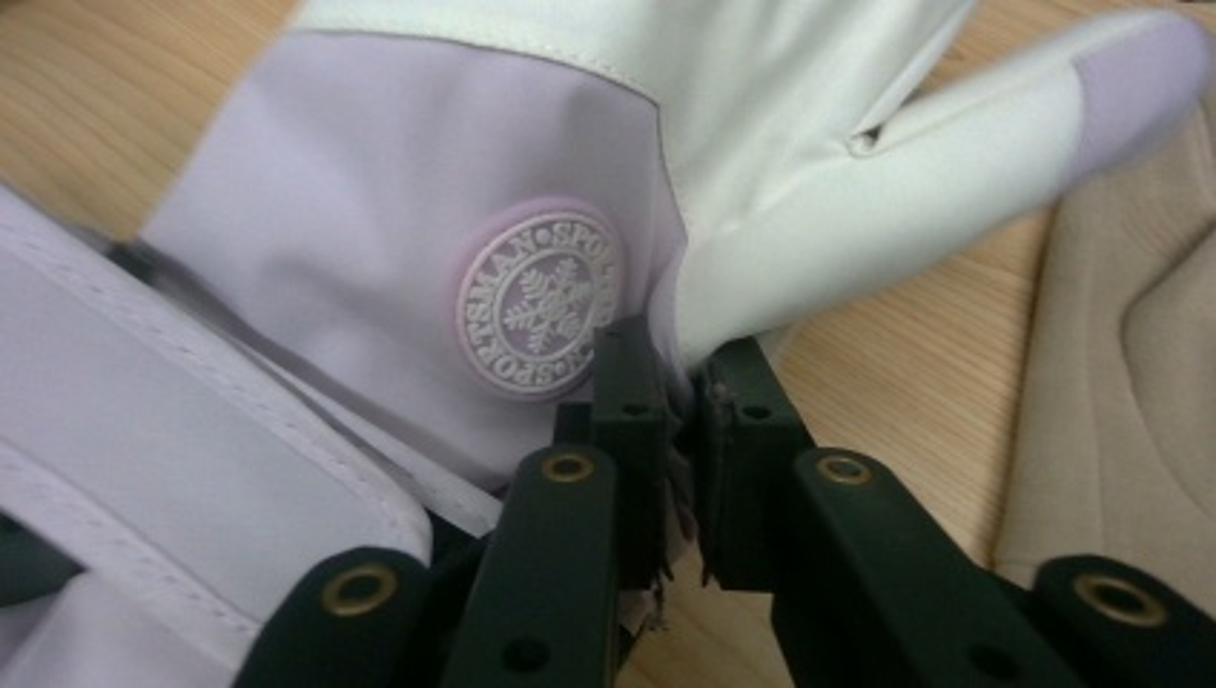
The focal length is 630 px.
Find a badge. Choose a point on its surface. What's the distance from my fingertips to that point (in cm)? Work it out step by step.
Where the fingertips would meet: at (656, 379), depth ≈ 11.2 cm
Badge: at (537, 305), depth ≈ 8.3 cm
Ahead = object depth − fingertip depth = 8.3 − 11.2 = -2.9 cm
Right of the fingertips ≈ -1.8 cm
Down from the fingertips ≈ -1.2 cm
Total distance = √(ahead² + right² + down²) = √((-2.9)² + (-1.8)² + (-1.2)²) = 3.6 cm
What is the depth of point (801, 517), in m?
0.068
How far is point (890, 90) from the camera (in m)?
0.084
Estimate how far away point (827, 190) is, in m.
0.084
